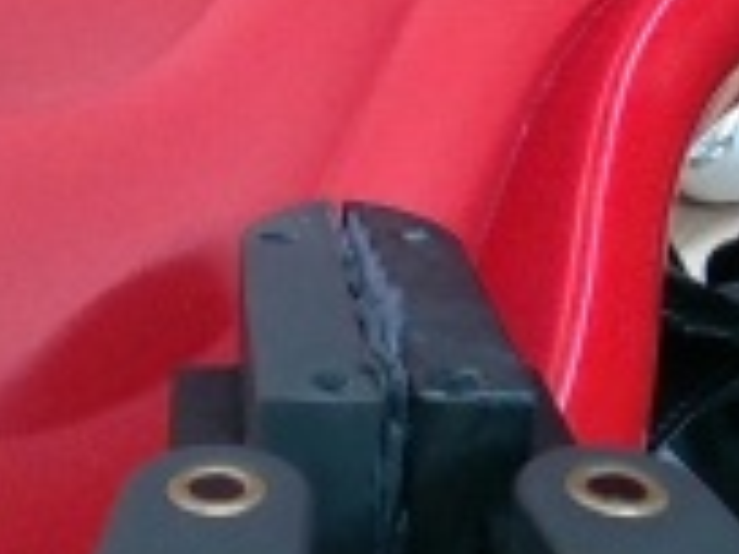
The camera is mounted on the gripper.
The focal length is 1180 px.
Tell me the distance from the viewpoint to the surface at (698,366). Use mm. 258
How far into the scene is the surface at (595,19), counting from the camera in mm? 158
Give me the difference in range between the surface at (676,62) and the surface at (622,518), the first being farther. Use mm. 75
